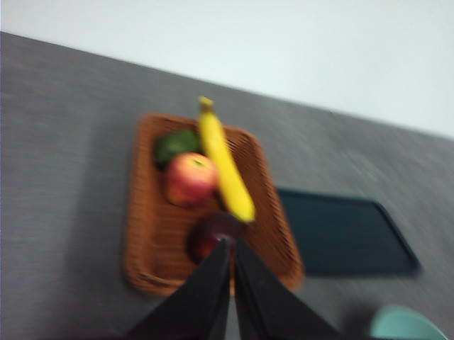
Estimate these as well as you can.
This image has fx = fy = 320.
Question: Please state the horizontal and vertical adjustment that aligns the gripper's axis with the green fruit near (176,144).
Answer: Left by 7.9 cm, then down by 5.4 cm.

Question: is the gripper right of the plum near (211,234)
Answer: Yes.

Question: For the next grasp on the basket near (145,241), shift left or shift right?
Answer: Left.

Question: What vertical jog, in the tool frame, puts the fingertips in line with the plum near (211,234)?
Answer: Down by 11.7 cm.

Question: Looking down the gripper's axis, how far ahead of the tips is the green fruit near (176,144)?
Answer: Approx. 33.4 cm.

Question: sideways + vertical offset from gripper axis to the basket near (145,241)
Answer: Left by 9.6 cm, then down by 12.4 cm.

